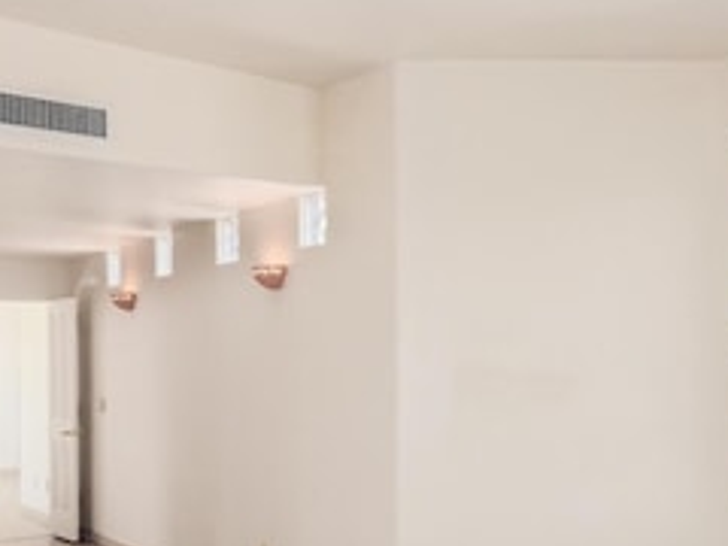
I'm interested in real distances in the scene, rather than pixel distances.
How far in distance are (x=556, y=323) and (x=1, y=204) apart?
124 inches

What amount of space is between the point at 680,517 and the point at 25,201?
3.82 m

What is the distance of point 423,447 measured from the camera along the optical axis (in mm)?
4538

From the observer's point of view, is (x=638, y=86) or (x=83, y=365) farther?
(x=83, y=365)

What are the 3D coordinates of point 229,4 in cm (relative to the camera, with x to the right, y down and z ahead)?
(-50, -104, 405)

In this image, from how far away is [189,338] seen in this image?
6.60 meters

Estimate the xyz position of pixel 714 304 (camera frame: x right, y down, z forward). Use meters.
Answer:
(1.60, 0.14, 4.16)

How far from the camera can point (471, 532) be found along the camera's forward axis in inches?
174

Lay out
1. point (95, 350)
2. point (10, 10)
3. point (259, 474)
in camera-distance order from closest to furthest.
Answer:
point (10, 10) → point (259, 474) → point (95, 350)

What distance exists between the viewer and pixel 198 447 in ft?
21.1

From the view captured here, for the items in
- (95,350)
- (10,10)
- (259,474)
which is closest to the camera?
(10,10)

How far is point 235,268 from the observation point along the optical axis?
20.1ft

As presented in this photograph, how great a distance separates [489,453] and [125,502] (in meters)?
3.91

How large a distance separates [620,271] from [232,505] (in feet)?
9.78

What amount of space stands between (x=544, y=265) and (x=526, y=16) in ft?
3.71

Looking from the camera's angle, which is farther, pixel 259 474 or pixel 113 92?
pixel 259 474

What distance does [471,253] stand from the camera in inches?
180

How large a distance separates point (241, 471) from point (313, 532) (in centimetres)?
92

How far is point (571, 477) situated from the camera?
4.32m

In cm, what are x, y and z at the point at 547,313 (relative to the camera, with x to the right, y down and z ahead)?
(88, 20, 445)

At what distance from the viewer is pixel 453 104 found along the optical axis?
4.65 m

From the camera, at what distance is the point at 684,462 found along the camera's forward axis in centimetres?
415

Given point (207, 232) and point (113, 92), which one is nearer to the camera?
point (113, 92)
